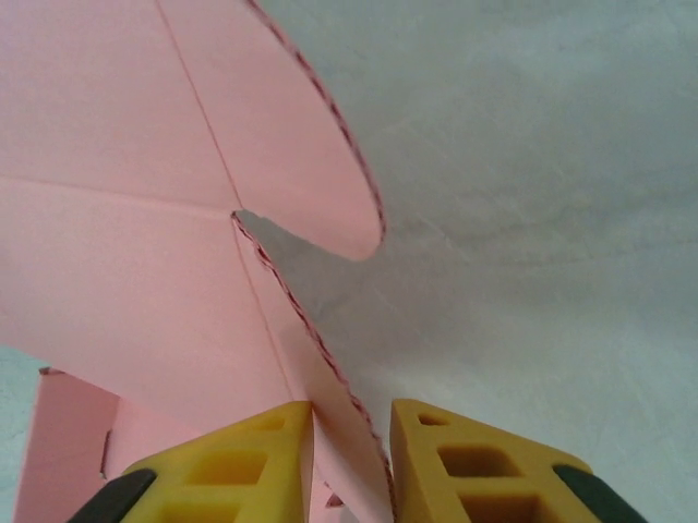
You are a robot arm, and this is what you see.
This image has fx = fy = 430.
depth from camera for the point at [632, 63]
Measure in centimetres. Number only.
14.1
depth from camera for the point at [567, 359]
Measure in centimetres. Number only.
14.5
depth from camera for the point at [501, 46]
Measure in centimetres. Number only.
15.9
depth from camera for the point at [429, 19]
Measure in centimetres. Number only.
17.0
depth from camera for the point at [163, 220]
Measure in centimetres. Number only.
9.6
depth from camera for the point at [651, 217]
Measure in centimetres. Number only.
13.7
